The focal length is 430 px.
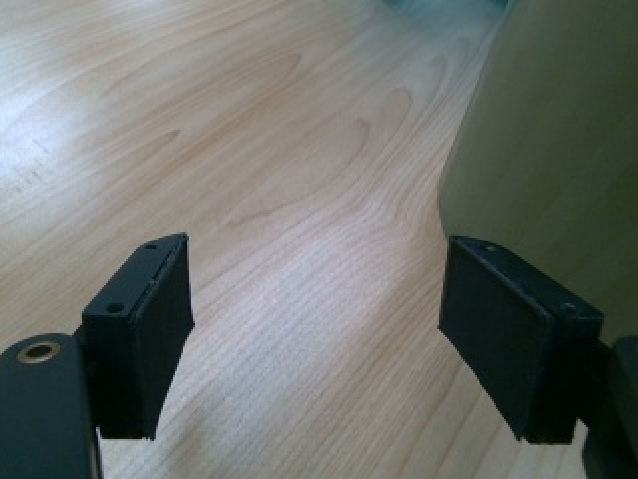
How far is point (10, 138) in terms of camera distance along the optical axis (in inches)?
7.08

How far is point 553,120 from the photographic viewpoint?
12.7 cm

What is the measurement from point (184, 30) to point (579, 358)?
0.263 meters

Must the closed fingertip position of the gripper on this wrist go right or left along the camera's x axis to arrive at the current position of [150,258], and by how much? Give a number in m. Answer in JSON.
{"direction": "left", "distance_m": 0.033}

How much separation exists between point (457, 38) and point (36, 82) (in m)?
0.257

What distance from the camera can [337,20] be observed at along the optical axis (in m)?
0.287

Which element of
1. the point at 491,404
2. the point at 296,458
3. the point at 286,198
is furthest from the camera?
the point at 286,198

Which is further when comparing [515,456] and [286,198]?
[286,198]

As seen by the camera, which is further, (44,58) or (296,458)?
(44,58)

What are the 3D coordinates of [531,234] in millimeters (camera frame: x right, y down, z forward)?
(68, -2, 145)

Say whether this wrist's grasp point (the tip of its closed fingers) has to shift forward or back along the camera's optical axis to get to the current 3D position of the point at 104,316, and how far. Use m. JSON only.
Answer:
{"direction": "back", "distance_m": 0.049}

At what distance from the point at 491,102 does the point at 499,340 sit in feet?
0.325

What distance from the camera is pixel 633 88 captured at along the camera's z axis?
107 mm

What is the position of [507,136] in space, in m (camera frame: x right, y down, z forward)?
(0.060, -0.033, 0.145)

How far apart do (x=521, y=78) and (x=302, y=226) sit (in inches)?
3.58

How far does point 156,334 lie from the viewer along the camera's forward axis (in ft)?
0.245

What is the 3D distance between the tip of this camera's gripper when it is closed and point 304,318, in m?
0.045

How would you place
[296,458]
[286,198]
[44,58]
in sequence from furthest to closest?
[44,58] → [286,198] → [296,458]

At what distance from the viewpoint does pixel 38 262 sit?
0.148 m

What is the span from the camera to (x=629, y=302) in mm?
134

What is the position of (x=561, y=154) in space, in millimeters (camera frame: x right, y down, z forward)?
(67, -24, 127)

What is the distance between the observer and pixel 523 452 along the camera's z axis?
141 millimetres

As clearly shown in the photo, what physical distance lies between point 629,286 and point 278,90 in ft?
0.576

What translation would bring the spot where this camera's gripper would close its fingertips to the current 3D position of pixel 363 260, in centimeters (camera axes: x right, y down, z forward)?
(1.8, 0.1, 5.9)

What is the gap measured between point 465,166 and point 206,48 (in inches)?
6.48

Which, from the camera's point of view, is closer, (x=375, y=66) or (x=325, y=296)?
(x=325, y=296)

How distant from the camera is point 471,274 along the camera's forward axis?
3.63 inches
